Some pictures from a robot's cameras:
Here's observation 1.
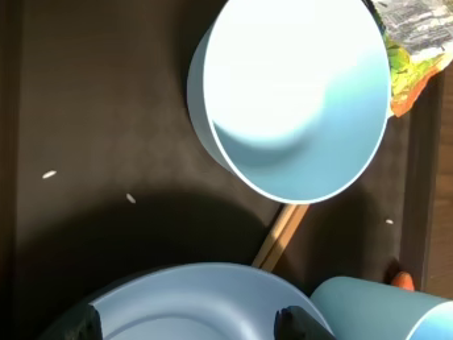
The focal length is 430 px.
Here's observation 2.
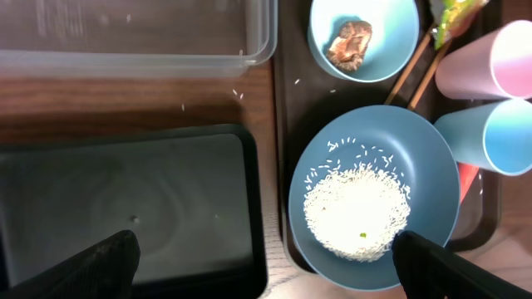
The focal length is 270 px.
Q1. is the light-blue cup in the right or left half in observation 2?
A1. right

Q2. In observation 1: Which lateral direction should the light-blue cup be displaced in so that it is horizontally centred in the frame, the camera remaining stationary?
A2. left

